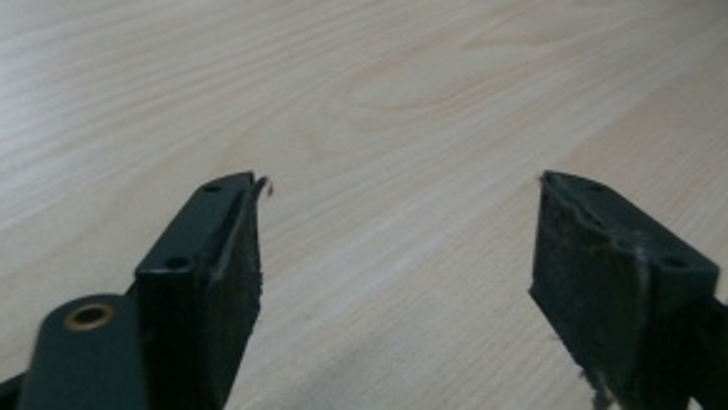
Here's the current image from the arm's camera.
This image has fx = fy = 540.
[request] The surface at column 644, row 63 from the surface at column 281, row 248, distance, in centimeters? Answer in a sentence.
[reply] distance from the surface at column 644, row 63 to the surface at column 281, row 248 is roughly 19.7 cm
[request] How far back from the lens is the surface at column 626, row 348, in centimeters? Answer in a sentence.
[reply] In camera coordinates, the surface at column 626, row 348 has a depth of 7.6 cm.
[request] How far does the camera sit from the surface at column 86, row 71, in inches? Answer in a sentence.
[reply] The depth of the surface at column 86, row 71 is 8.1 in.
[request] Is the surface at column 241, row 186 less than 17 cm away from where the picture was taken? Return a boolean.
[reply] true
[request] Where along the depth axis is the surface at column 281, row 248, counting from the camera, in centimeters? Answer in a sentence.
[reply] From the viewpoint of this photo, the surface at column 281, row 248 is 16.5 cm away.
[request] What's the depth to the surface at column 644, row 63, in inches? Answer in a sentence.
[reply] From the lens, the surface at column 644, row 63 is about 10.0 in away.
